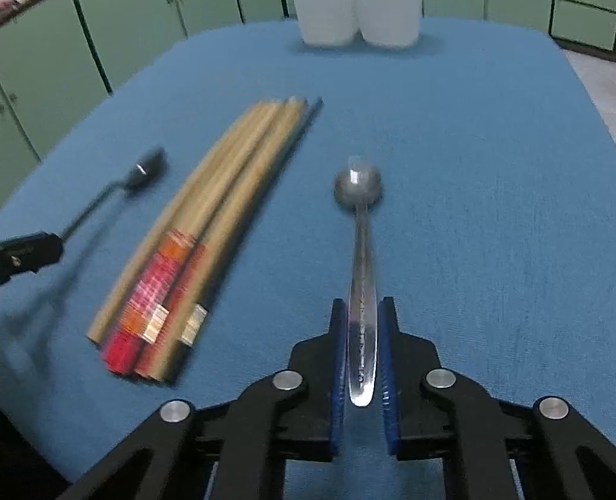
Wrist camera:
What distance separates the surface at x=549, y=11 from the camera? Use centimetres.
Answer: I'd estimate 127.8 cm.
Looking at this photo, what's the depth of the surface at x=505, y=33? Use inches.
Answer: The depth is 14.3 in.
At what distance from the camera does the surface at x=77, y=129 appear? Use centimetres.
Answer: Roughly 40.0 cm from the viewpoint.
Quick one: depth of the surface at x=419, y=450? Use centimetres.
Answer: The camera is 6.5 cm from the surface at x=419, y=450.
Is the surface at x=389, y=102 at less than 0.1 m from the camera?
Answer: No
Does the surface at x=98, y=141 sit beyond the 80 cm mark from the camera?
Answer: No
